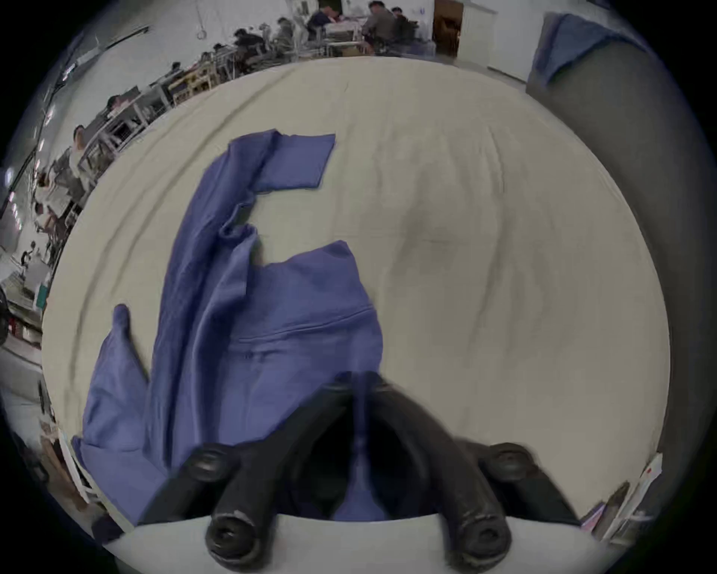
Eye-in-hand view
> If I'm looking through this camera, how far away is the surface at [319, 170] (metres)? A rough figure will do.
Approximately 0.18 metres.
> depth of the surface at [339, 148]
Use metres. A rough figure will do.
Approximately 0.19 metres.
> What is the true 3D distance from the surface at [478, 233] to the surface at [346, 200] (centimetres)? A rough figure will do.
Approximately 11 centimetres.
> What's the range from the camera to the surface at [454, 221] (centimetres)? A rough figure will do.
Approximately 16 centimetres.
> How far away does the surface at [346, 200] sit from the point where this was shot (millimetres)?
Approximately 163 millimetres.
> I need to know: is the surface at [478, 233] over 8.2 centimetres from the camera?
Yes.
